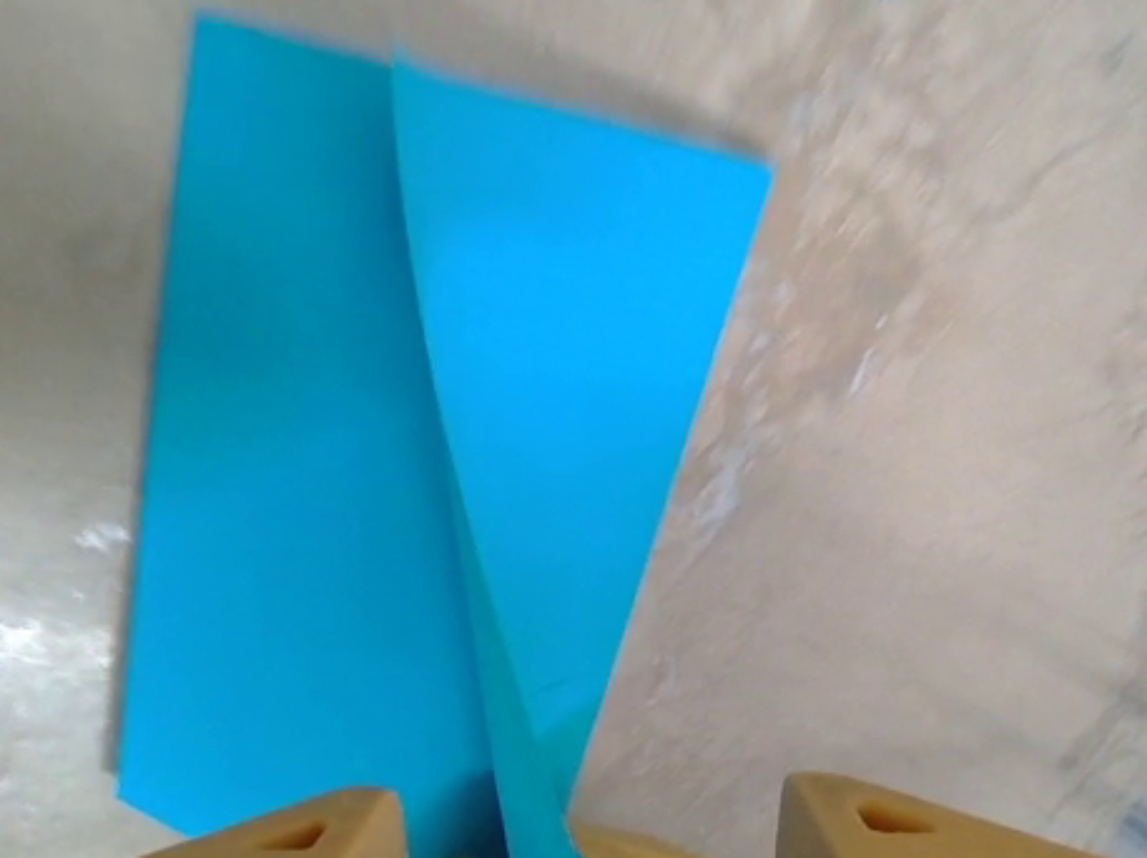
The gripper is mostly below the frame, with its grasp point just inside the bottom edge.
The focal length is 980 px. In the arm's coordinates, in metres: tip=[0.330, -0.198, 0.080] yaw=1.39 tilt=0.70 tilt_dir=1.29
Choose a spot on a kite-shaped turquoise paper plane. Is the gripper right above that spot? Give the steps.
Kite-shaped turquoise paper plane: at (448, 292)
Spot straight below the gripper: (296, 541)
Offset right in the image ≈ 0.024 m
Offset up in the image ≈ 0.032 m
Image right, in the arm's axes = (cos(yaw), sin(yaw)) = (cos(1.39), sin(1.39)) = (0.180, 0.984)
Image up, in the arm's axes = (-sin(yaw), cos(yaw)) = (-0.984, 0.180)
Move = offset right × image right + offset up × image up = 0.024 × (0.180, 0.984) + 0.032 × (-0.984, 0.180) = (-0.027, 0.029) m
New position = tip + move = (0.330, -0.198) + (-0.027, 0.029) = (0.303, -0.169) m
Distance to move = √((-0.027)² + 0.029²) = 0.040 m
Lined up (within 0.02 m)? 0.040 ≥ 0.02, so no
